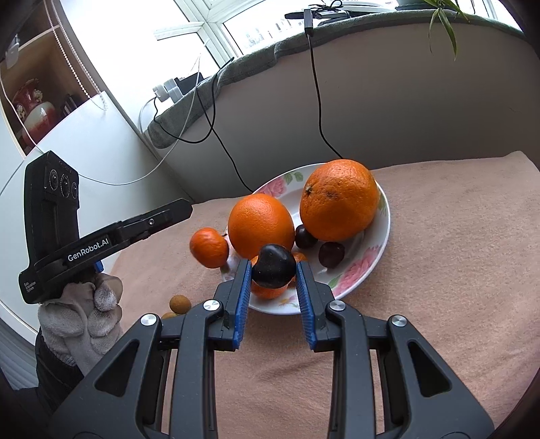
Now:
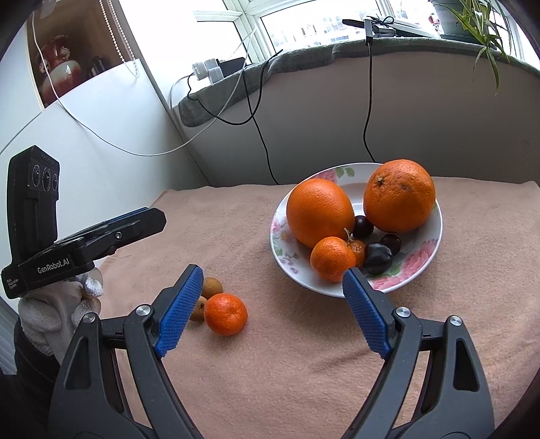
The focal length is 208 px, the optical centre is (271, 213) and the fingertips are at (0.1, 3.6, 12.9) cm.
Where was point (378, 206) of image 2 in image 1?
[307, 218]
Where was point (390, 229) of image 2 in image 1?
[326, 239]
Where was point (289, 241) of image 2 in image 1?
[237, 258]
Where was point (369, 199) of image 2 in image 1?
[301, 210]
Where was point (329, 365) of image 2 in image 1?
[273, 375]
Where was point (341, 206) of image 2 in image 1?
[272, 223]
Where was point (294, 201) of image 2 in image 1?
[230, 223]
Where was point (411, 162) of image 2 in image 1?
[347, 162]
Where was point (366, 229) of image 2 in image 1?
[307, 239]
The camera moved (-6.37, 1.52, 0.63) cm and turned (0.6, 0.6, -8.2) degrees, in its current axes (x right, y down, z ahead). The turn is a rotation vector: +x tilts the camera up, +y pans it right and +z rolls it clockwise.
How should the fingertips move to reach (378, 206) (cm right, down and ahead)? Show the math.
In image 1: (307, 218)
Lens distortion: too large to triangulate
Estimated depth: about 15.9 cm
Right of the camera: about 9.1 cm
Down from the camera: about -0.5 cm
From the fingertips = (right, down, depth) - fingertips = (9.1, -0.5, 15.9) - (0.1, 3.6, 12.9) = (9.0, -4.1, 3.0) cm
Between the fingers? no
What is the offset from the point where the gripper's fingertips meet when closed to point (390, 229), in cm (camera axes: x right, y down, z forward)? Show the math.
In image 1: (326, 239)
Lens distortion: too large to triangulate
Estimated depth: about 15.9 cm
Right of the camera: about 10.3 cm
Down from the camera: about 1.4 cm
From the fingertips = (right, down, depth) - fingertips = (10.3, 1.4, 15.9) - (0.1, 3.6, 12.9) = (10.2, -2.2, 3.0) cm
Between the fingers? no
